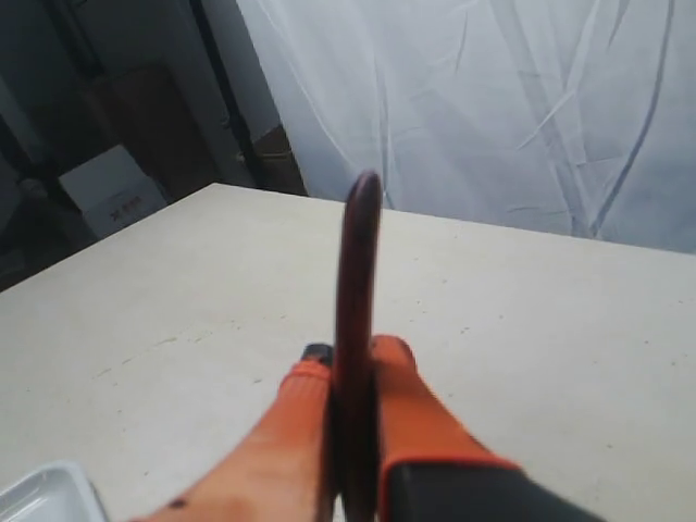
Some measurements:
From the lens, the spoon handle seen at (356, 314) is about 3.5 in away.
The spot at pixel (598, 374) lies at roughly 11.0 in from the camera.
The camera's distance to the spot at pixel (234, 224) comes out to 25.9 in.
